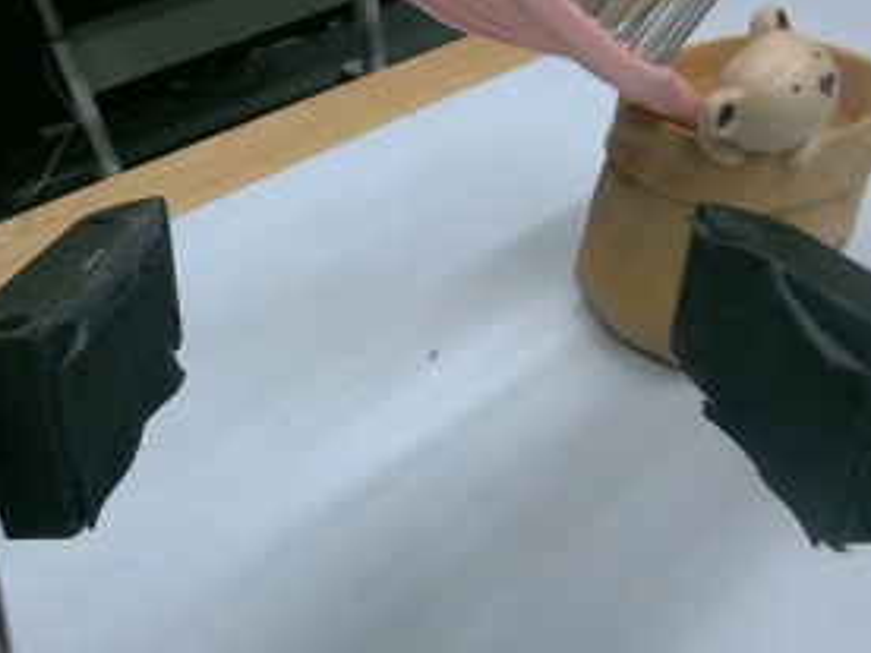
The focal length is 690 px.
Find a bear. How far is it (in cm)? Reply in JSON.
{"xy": [765, 108], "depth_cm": 15.4}
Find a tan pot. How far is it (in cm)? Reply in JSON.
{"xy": [661, 171], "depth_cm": 18.4}
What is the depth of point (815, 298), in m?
0.078
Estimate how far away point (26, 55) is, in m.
1.439
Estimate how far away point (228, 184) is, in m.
0.370
